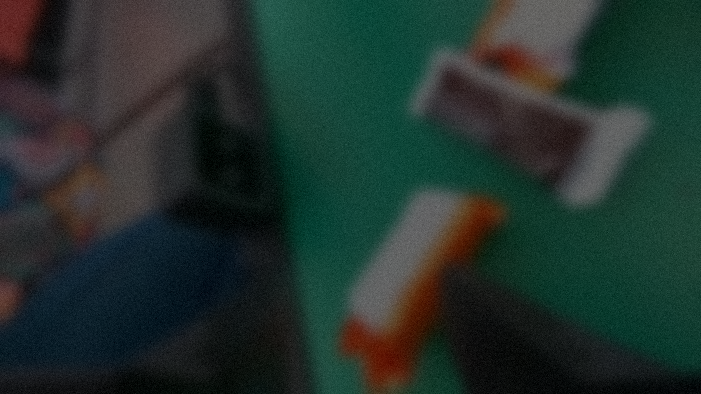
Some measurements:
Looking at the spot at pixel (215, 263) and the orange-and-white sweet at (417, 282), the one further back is the spot at pixel (215, 263).
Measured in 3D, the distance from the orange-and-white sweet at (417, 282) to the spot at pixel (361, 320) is 23 millimetres.
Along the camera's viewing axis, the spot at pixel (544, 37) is 141 millimetres out.
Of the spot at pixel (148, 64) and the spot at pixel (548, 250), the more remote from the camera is the spot at pixel (148, 64).
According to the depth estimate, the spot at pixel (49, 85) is 2137 millimetres from the camera.
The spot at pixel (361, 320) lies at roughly 138 millimetres from the camera.
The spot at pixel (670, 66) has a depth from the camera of 137 millimetres.
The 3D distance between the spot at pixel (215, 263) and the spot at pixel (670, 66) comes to 429 millimetres.
